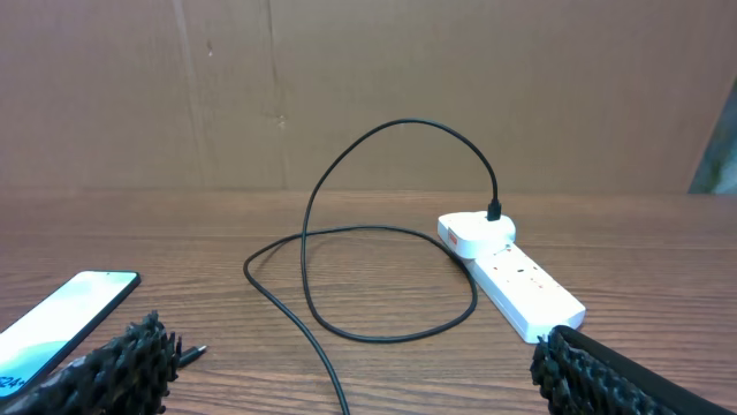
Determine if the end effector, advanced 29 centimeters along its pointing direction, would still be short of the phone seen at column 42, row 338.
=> no
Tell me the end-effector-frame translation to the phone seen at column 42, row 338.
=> In the gripper's frame, the offset from the fingertips to the phone seen at column 42, row 338 is 11 inches left, 7 inches down and 7 inches forward.
